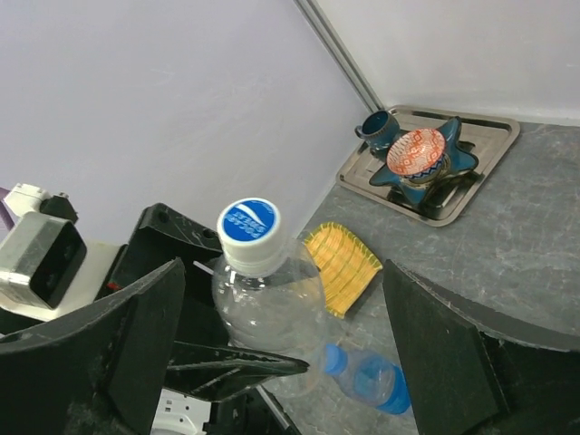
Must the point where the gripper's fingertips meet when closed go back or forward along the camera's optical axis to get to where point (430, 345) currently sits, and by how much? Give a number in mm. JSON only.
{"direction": "back", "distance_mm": 49}

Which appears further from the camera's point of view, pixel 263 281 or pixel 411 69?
pixel 411 69

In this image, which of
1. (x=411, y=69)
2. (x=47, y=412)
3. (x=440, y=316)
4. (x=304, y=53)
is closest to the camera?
(x=47, y=412)

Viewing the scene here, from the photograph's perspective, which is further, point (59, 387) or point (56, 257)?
point (56, 257)

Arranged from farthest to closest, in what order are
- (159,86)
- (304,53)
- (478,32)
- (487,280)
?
(304,53) → (159,86) → (478,32) → (487,280)

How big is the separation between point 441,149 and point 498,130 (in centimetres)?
12.6

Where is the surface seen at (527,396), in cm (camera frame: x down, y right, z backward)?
(3.1, 4.1, -6.1)

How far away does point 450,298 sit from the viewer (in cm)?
10.0

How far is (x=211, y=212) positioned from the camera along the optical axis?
2.704ft

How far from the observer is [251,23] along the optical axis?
2.446 ft

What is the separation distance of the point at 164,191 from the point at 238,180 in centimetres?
17.2

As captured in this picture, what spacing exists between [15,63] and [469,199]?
80.2 centimetres

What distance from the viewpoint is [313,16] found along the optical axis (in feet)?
2.602

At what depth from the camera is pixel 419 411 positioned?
0.109 meters

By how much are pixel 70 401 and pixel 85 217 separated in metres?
0.710

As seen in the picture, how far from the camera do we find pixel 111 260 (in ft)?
0.755

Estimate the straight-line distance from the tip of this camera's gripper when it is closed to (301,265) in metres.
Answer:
0.042

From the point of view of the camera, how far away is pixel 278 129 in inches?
33.61

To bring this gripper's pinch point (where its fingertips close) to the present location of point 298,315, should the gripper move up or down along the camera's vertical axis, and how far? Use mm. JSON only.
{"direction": "down", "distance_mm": 32}

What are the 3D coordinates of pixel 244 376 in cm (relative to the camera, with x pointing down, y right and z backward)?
(9.9, -2.8, -22.1)

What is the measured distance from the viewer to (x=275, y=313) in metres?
0.188

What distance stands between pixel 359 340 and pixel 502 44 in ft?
1.853

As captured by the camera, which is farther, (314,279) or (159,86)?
(159,86)

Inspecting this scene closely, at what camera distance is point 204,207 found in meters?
0.811

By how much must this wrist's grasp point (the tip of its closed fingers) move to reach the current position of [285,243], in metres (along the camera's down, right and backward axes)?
(-0.009, 0.000, -0.015)

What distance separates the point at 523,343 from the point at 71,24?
0.750 metres

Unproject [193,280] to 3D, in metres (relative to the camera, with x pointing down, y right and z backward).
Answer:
(0.046, -0.070, -0.262)
